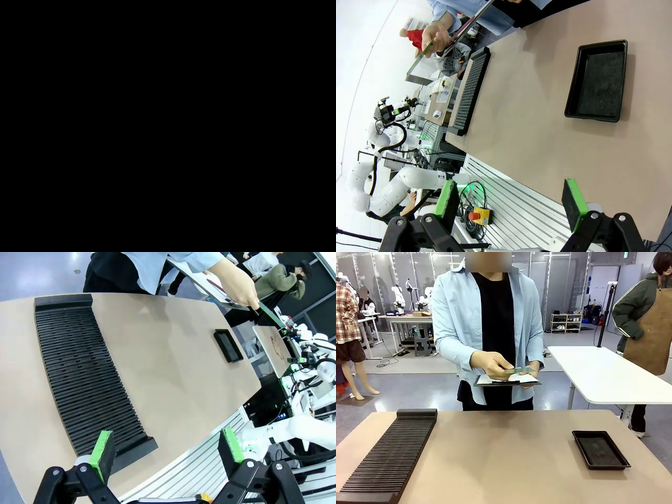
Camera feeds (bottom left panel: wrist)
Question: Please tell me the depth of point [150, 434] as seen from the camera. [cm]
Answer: 50.1 cm

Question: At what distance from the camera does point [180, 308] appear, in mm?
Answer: 842 mm

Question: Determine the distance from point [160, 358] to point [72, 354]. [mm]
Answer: 298 mm

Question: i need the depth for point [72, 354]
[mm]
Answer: 430 mm

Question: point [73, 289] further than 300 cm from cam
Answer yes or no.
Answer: no

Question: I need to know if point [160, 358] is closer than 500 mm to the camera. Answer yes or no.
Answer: no

